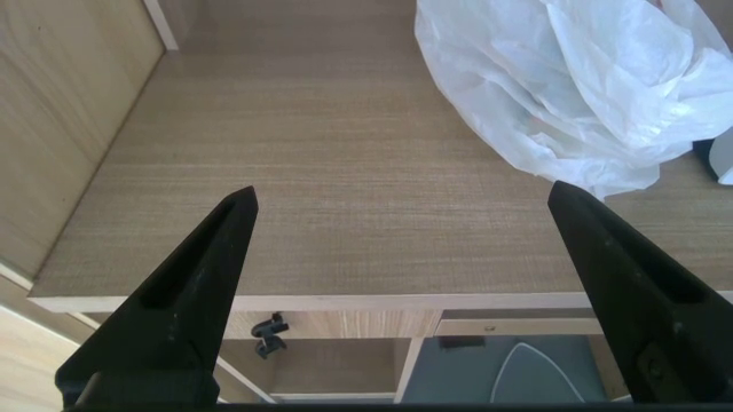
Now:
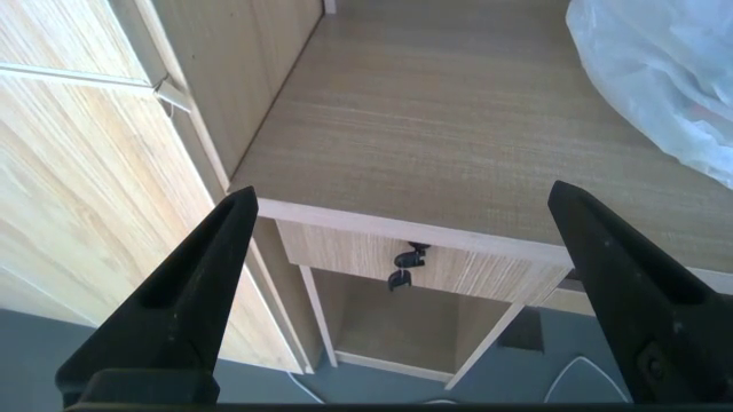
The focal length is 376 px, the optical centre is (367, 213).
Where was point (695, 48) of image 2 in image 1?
[519, 62]
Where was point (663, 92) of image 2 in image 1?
[503, 106]
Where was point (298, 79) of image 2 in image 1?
[129, 136]
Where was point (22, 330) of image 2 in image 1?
out of view
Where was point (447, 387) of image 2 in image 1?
[395, 401]
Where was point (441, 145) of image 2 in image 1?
[288, 193]
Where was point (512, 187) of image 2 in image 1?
[364, 231]
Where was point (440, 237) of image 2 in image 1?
[286, 304]
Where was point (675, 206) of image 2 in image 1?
[532, 223]
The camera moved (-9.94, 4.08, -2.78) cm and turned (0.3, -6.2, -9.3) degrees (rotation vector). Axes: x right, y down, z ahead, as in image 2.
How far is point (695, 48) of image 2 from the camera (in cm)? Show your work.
Same point in image 1: (519, 62)
Lens distortion: small
Corrected for the turn = (519, 62) rotated by (-0.3, 6.2, 9.3) degrees = (592, 87)
Shift in x = 592 - 695 = -103 px
Pixels from centre = 592 - 367 = 225 px
Depth = (focal length · move right - pixels from centre · move ahead) / shift = (376 · (-9.94) - 225 · (-2.78)) / (-103) = (-3737.44 - (-625.5)) / (-103) = -3111.94 / (-103) = 30.2 cm
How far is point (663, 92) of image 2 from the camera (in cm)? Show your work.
Same point in image 1: (503, 106)
Lens distortion: small
Corrected for the turn = (503, 106) rotated by (-0.3, 6.2, 9.3) degrees = (567, 131)
Shift in x = 567 - 663 = -96 px
Pixels from centre = 567 - 367 = 200 px
Depth = (focal length · move right - pixels from centre · move ahead) / shift = (376 · (-9.94) - 200 · (-2.78)) / (-96) = (-3737.44 - (-556)) / (-96) = -3181.44 / (-96) = 33.1 cm
